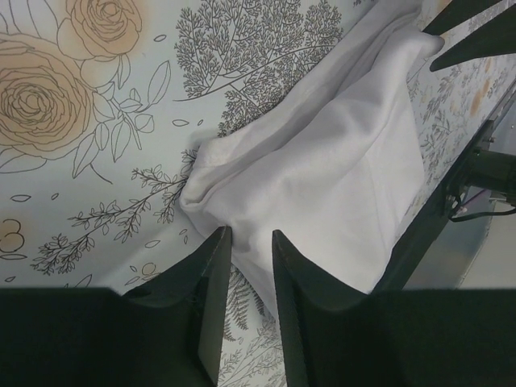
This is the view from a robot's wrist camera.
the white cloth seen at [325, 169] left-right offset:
4 cm to the right
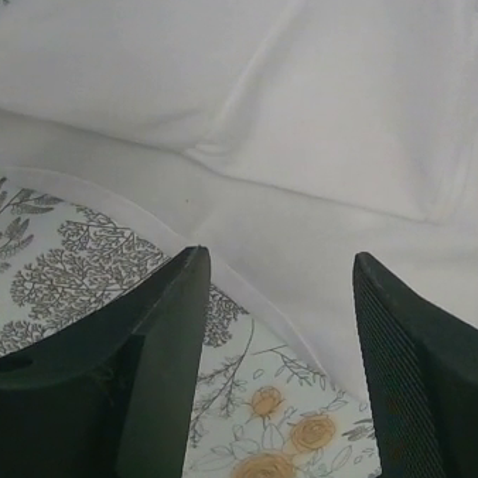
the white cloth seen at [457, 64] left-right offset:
8 cm to the right
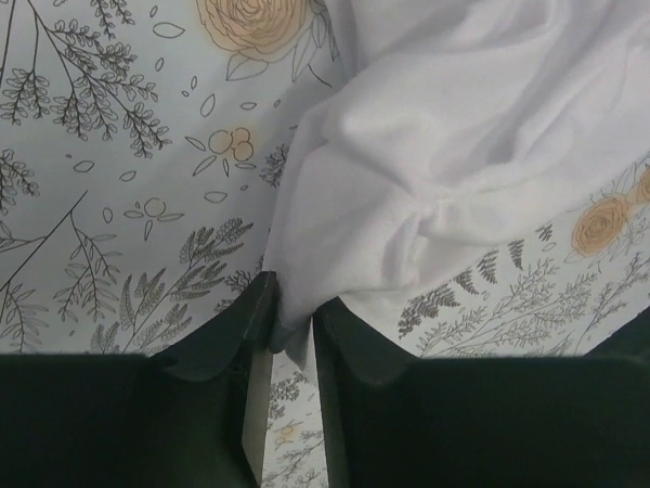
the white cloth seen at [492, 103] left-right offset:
6 cm to the right
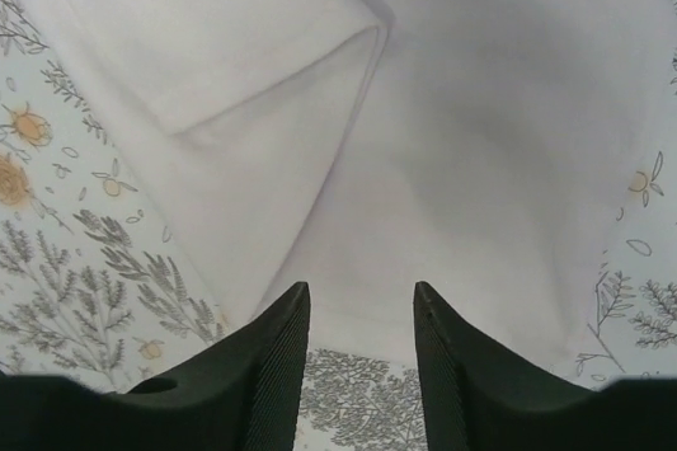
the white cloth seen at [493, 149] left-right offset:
5 cm to the right
